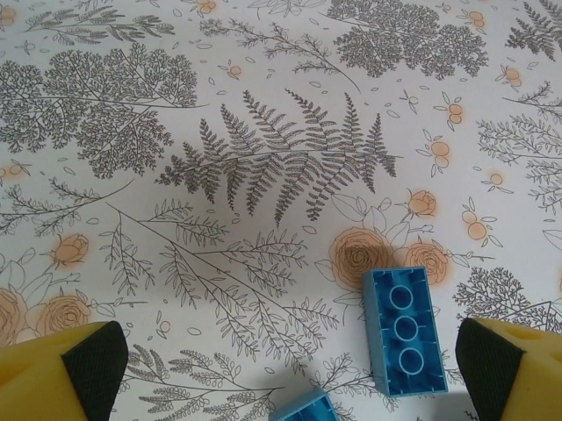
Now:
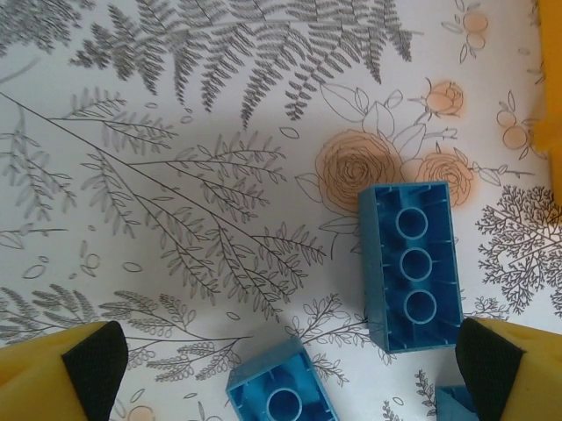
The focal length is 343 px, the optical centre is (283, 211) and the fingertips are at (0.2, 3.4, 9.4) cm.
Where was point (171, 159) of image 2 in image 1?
[224, 249]
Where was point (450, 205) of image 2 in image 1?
[428, 284]
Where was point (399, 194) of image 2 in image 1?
[391, 275]
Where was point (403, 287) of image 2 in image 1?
[397, 346]
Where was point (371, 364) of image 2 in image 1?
[377, 412]
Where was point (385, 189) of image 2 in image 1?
[380, 273]
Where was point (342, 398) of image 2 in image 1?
out of view
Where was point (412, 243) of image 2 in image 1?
[402, 312]
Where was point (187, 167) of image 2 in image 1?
[235, 256]
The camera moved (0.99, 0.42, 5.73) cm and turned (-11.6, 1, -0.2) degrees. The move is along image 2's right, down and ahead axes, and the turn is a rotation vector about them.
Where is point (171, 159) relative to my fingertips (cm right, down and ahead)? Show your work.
Match in image 1: (224, 249)
Lens distortion: small
Without the rotation = (224, 249) rotated by (11.6, -1, 0.2) degrees = (218, 179)
Disparity in x = 218 - 171 = 47 px
Pixels from centre = 218 - 283 = -65 px
Depth = (focal length × move right - pixels from centre × move ahead) / disparity = (343 × 0.99 - (-65) × 5.73) / 47 = (339.57 - (-372.45)) / 47 = 712.02 / 47 = 15.1 cm
Right of the camera = (x - centre x) × depth / focal length = (171 - 283) × 15.1 / 343 = -4.9 cm
Down from the camera = (y - centre y) × depth / focal length = (159 - 211) × 15.1 / 343 = -2.3 cm
From the fingertips = (right, down, depth) - fingertips = (-4.9, -2.3, 15.1) - (0.2, 3.4, 9.4) = (-5.1, -5.7, 5.7) cm
Would the fingertips close on that exact spot? no
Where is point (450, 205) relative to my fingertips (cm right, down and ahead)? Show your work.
Match in image 1: (428, 284)
Lens distortion: small
Without the rotation = (428, 284) rotated by (11.6, -1, 0.2) degrees = (418, 214)
Disparity in x = 418 - 450 = -32 px
Pixels from centre = 418 - 283 = 135 px
Depth = (focal length × move right - pixels from centre × move ahead) / disparity = (343 × 0.99 - 135 × 5.73) / (-32) = (339.57 - 773.55) / (-32) = -433.98 / (-32) = 13.6 cm
Right of the camera = (x - centre x) × depth / focal length = (450 - 283) × 13.6 / 343 = 6.6 cm
Down from the camera = (y - centre y) × depth / focal length = (205 - 211) × 13.6 / 343 = -0.2 cm
From the fingertips = (right, down, depth) - fingertips = (6.6, -0.2, 13.6) - (0.2, 3.4, 9.4) = (6.4, -3.6, 4.2) cm
Would the fingertips close on that exact spot? no
